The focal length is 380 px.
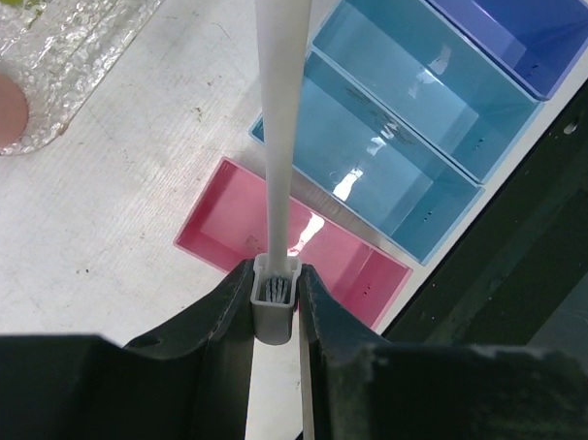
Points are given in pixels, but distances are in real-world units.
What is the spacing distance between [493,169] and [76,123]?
33.9 cm

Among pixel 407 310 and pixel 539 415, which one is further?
pixel 407 310

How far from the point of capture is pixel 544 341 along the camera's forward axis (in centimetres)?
40.5

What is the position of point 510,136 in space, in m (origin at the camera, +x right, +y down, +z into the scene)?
(0.165, -0.064, 0.291)

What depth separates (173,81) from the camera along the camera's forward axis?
32.4cm

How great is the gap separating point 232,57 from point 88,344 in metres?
0.332

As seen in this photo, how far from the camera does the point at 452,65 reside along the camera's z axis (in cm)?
31.3

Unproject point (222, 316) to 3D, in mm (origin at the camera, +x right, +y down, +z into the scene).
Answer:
(-17, 23, 89)

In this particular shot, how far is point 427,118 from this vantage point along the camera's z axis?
1.147 feet

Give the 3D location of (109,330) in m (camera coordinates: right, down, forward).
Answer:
(-0.172, 0.102, 0.348)

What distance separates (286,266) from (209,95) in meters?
0.244

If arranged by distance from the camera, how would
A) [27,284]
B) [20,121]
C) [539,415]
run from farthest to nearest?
[27,284]
[20,121]
[539,415]

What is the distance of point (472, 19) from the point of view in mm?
343

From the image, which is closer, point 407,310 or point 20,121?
point 20,121

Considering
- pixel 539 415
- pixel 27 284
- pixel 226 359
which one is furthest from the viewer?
pixel 27 284

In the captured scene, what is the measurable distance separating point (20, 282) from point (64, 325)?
0.053m

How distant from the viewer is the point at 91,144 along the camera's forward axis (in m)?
0.323

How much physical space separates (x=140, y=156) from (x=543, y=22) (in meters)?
0.357

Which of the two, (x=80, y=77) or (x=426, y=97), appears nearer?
(x=80, y=77)

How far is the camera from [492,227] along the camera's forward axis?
38.0cm

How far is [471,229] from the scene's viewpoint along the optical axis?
0.378 meters

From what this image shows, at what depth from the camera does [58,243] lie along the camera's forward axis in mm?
332

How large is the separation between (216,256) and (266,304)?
0.191 meters
